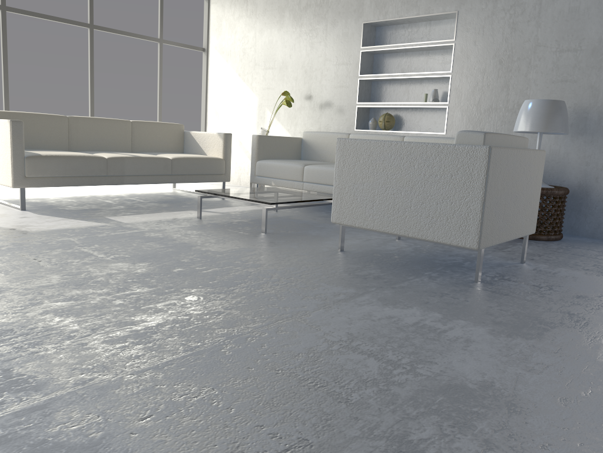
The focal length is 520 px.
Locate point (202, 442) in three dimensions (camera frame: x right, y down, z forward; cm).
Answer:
(-19, 41, 99)

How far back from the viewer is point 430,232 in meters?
2.35

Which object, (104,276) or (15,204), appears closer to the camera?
(104,276)

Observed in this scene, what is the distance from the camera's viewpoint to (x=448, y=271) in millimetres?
2485

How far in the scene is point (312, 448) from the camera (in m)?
0.99

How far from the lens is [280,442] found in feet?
3.30

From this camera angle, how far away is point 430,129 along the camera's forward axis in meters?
4.71

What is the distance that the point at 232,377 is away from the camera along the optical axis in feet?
4.15

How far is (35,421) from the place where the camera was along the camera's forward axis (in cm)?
103

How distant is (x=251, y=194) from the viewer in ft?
11.6

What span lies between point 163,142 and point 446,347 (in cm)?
394

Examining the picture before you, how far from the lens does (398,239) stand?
323cm

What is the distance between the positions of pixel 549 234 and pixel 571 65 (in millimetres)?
1251

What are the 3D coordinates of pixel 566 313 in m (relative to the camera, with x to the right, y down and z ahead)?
(0.98, 0.32, 1.93)

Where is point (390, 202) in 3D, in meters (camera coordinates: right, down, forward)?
(0.42, -0.12, 2.47)

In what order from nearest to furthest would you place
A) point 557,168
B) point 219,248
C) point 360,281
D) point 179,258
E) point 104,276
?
point 104,276, point 360,281, point 179,258, point 219,248, point 557,168

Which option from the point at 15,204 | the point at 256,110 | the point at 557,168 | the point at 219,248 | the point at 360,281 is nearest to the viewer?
the point at 360,281

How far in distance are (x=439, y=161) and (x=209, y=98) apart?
4587mm

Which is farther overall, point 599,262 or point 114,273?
point 599,262

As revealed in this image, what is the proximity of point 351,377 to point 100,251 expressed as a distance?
160cm

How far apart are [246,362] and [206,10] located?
6.96 meters

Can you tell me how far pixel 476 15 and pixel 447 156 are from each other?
2.44 meters

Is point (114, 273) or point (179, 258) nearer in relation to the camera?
point (114, 273)
